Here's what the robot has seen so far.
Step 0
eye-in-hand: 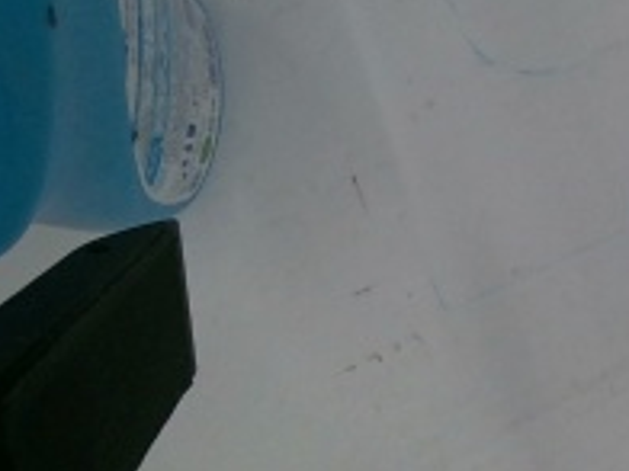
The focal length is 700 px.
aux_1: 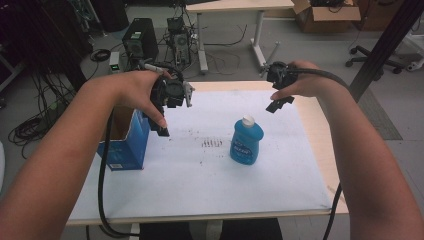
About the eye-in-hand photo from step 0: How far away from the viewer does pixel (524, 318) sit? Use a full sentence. From the lens, pixel (524, 318) is about 280 mm away.
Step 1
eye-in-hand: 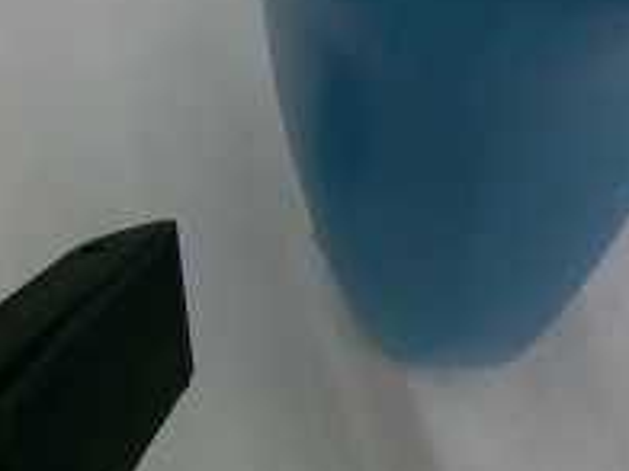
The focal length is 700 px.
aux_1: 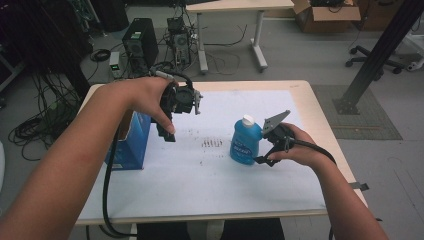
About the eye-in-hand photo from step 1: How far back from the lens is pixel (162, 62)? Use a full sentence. From the lens, pixel (162, 62) is about 190 mm away.
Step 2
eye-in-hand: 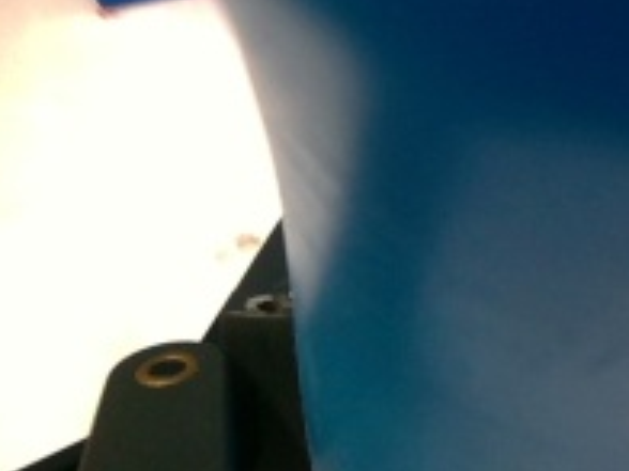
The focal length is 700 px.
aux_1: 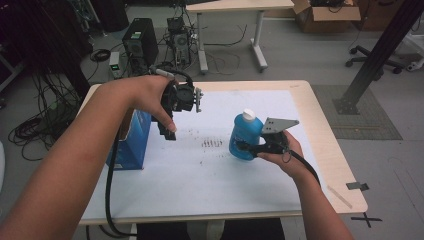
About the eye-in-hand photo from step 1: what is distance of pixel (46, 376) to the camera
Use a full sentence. Seen from the camera, pixel (46, 376) lies at a depth of 72 mm.
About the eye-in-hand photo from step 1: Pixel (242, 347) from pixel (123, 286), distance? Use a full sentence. Measured point to point, pixel (242, 347) and pixel (123, 286) are 82 mm apart.
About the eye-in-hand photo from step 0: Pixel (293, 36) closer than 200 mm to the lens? no
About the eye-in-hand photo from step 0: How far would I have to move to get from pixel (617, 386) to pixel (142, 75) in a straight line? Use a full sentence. The real-world distance between pixel (617, 386) and pixel (142, 75) is approximately 222 mm.
